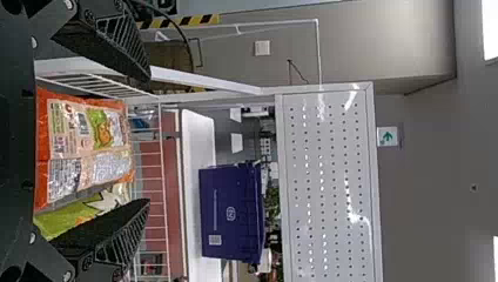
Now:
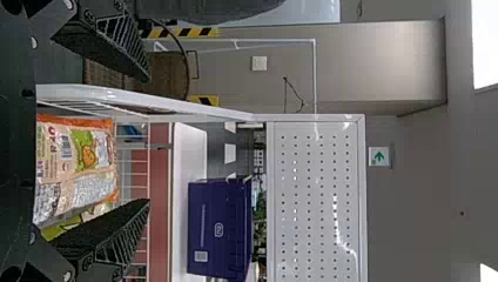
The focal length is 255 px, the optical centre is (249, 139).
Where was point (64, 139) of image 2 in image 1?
[80, 116]
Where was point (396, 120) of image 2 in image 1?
[404, 98]
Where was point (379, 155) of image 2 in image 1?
[388, 135]
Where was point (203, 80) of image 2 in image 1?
[207, 67]
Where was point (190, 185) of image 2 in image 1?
[201, 171]
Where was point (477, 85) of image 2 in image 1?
[488, 56]
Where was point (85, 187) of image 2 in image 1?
[103, 164]
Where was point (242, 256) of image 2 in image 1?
[255, 238]
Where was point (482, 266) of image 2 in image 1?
[495, 238]
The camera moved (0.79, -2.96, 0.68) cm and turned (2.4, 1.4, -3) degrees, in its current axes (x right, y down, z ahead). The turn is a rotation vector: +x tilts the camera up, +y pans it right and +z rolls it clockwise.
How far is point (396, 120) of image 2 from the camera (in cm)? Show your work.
Match in image 1: (404, 98)
Lens distortion: small
Corrected for the turn = (404, 98) rotated by (-2.4, -1.4, 3) degrees = (396, 117)
Parallax in y = 117 - 120 = -3 px, too small to triangulate
Depth by eye ≈ 292.8 cm
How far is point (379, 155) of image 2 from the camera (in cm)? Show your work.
Match in image 1: (388, 135)
Lens distortion: small
Corrected for the turn = (388, 135) rotated by (-2.4, -1.4, 3) degrees = (380, 153)
Parallax in y = 153 - 155 = -2 px, too small to triangulate
Depth by eye ≈ 301.1 cm
